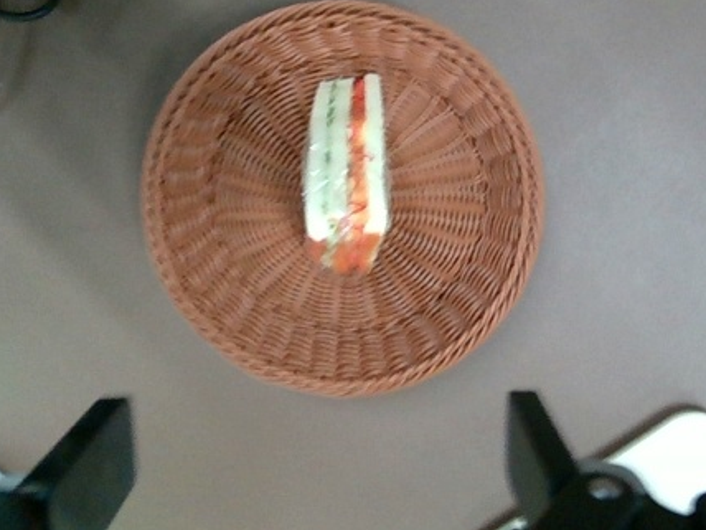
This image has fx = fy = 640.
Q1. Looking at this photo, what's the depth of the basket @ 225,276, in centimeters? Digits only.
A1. 51

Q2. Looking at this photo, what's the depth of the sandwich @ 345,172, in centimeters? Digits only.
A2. 41

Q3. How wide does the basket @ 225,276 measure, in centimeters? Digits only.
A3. 29

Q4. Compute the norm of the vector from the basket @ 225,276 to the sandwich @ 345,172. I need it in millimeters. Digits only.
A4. 168

